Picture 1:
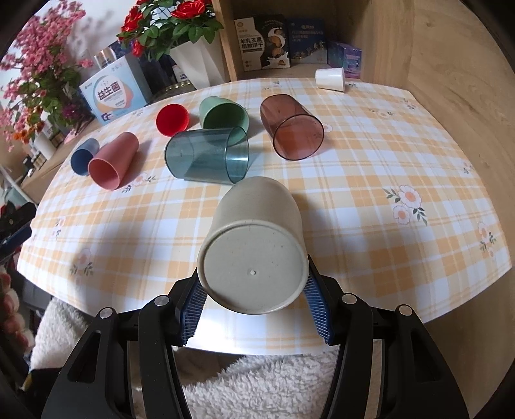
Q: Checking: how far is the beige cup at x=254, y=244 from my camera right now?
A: Approx. 8.5 cm.
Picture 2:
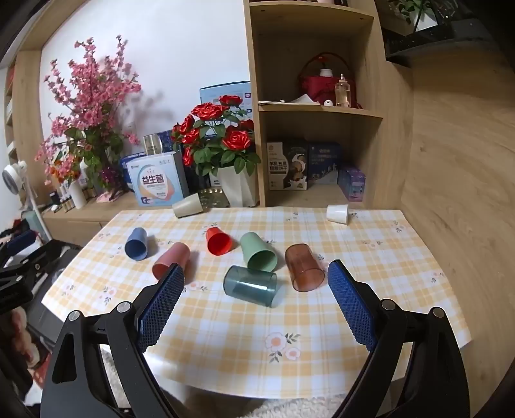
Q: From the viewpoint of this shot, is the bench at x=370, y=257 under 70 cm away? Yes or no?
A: Yes.
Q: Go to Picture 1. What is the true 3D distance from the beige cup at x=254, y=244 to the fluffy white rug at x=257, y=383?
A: Approx. 13.8 cm.
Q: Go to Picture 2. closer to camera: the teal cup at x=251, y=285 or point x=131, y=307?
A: Point x=131, y=307.
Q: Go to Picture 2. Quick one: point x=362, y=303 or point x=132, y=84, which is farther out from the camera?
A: Point x=132, y=84.
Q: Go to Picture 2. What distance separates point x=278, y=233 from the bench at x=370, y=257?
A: Approx. 27.1 cm.
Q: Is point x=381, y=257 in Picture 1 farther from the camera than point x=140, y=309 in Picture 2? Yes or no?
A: Yes.
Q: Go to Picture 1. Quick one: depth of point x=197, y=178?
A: Approx. 24.0 cm.
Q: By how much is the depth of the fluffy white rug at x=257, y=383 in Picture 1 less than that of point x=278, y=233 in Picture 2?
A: 45.1 cm.
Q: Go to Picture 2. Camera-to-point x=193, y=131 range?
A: Approx. 55.0 cm.
